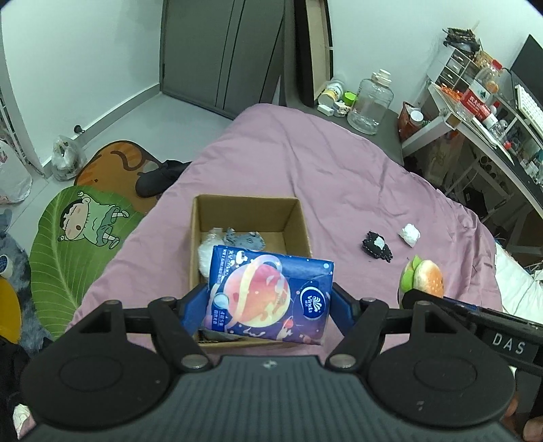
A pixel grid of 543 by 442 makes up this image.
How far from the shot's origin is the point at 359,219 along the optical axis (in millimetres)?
506

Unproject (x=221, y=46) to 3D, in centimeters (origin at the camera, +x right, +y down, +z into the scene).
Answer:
(-25.2, -94.1, 105.8)

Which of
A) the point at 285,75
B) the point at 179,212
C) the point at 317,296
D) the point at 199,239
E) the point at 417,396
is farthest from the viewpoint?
the point at 285,75

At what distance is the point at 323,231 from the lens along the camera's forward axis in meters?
0.468

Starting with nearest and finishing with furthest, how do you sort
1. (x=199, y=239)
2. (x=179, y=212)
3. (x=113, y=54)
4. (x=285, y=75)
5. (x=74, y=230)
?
(x=199, y=239) → (x=179, y=212) → (x=285, y=75) → (x=74, y=230) → (x=113, y=54)

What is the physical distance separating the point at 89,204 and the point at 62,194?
0.178 metres

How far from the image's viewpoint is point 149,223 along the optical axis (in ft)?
1.297

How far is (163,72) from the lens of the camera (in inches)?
50.84

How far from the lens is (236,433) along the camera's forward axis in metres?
0.037

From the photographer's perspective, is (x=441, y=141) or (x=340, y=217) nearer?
(x=340, y=217)

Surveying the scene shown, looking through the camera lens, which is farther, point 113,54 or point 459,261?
point 113,54

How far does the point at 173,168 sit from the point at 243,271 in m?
0.951

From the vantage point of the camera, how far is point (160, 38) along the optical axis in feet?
3.574

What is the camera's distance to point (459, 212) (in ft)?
2.003

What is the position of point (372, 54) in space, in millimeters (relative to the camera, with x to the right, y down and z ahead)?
(439, -738, 833)

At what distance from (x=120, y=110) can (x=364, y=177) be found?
1.340 m

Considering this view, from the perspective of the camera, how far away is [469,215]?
62.3cm

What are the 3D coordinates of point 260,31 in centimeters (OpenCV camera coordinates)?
(-4.3, -92.0, 93.1)

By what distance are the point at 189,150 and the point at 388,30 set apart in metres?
1.086

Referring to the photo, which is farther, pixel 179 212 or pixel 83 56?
pixel 83 56

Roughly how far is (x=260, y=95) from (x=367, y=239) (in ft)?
3.463

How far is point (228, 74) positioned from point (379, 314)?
1.408 metres

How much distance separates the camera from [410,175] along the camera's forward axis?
25.17 inches
